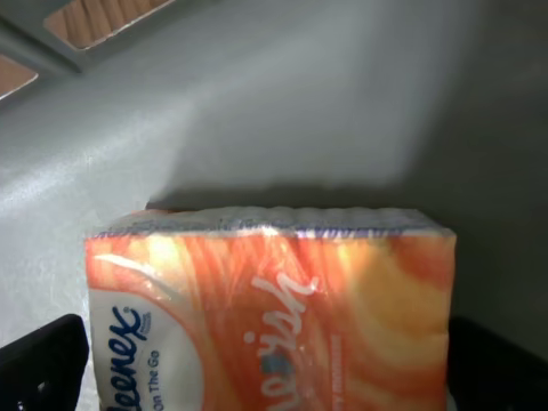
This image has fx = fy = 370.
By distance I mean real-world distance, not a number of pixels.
| point (130,77) distance from point (367,33) | 0.060m |
| larger camera distance point (299,178) or point (115,389) | Point (299,178) |
| point (343,85) distance to camera | 0.093m |
| camera-to-point (473,279) distance | 0.097m |
| point (299,178) distance from point (115,389) | 0.062m |
| farther one between point (337,320) and point (130,77) | Point (130,77) |
